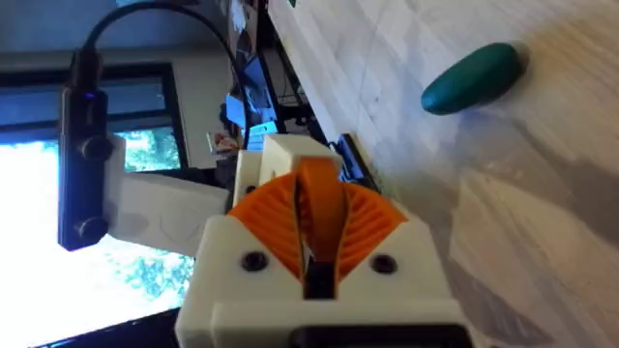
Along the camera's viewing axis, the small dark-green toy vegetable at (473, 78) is 24 centimetres out.
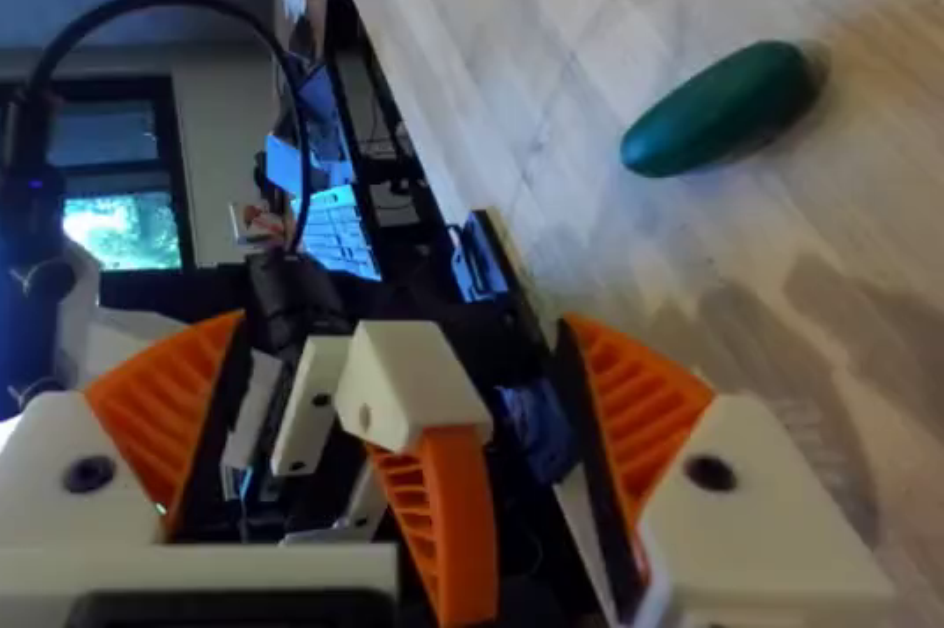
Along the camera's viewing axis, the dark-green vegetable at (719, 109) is 24 centimetres out.
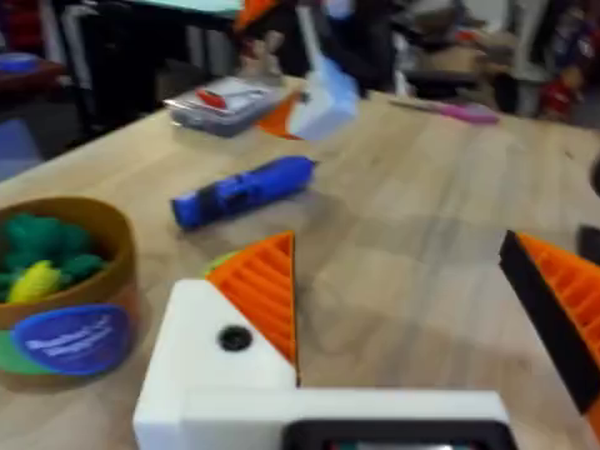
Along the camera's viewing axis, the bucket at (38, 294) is 30 centimetres out.
